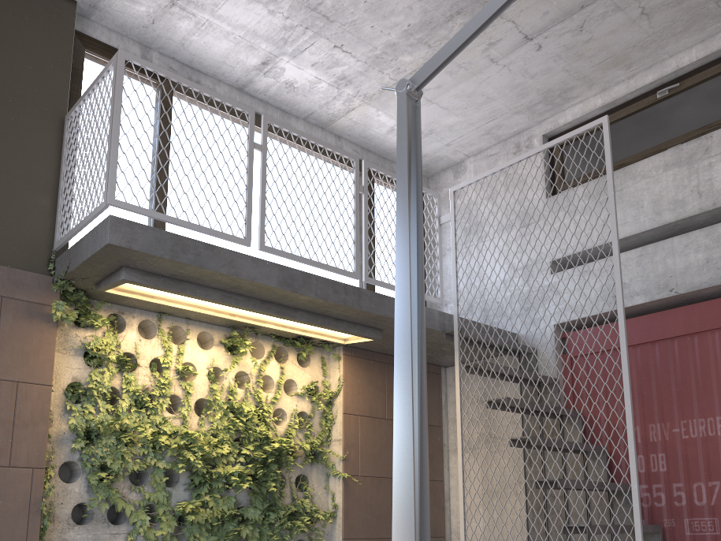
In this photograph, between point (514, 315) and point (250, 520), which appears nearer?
point (250, 520)

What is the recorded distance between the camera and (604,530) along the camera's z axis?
166 inches

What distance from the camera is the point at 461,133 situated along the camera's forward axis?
6.64m

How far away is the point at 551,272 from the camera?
5.98 metres

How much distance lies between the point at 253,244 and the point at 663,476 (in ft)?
11.8

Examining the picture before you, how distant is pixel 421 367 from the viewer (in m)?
1.62

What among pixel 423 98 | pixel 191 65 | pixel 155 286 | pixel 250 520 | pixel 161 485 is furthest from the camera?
pixel 423 98

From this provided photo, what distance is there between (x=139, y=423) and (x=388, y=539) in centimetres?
231

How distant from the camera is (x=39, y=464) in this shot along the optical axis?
3.93m

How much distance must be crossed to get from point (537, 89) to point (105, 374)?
4.10 m

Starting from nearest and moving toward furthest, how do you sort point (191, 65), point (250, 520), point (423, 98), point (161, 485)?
1. point (161, 485)
2. point (250, 520)
3. point (191, 65)
4. point (423, 98)

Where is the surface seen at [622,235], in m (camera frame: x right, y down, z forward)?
(2.04, -0.26, 5.57)

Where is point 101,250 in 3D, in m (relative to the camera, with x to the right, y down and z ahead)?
(-1.42, -0.11, 3.81)

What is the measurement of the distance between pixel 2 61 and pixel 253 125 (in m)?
1.60

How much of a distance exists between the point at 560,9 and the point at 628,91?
1.08m

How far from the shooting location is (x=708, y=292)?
16.6 ft

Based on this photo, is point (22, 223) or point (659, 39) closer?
point (22, 223)

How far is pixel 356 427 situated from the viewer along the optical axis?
5599mm

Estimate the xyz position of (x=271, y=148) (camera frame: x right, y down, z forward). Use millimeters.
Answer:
(-757, -1012, 6085)

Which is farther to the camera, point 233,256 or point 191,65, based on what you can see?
point 191,65

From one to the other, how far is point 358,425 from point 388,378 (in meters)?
0.57

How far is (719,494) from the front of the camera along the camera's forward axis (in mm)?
4597

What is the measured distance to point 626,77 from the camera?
5906 mm
